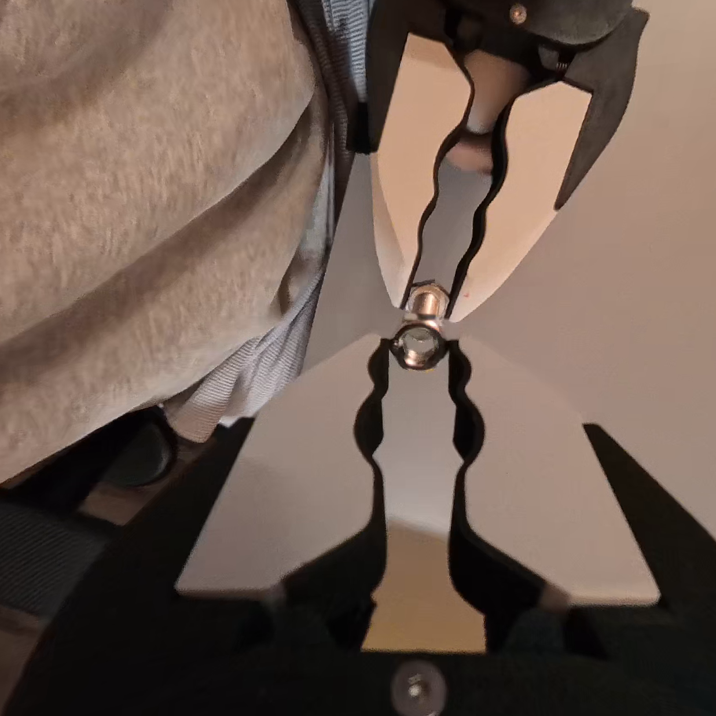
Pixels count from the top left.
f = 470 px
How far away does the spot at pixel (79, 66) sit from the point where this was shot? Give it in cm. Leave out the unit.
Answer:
20
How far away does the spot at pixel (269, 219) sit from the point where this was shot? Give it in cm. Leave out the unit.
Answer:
30
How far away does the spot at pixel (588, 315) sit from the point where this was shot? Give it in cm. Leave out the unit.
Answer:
29
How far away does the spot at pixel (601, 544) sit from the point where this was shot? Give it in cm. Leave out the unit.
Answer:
7
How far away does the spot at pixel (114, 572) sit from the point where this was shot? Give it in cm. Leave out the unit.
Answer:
7
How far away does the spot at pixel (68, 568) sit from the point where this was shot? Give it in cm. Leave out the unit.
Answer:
37
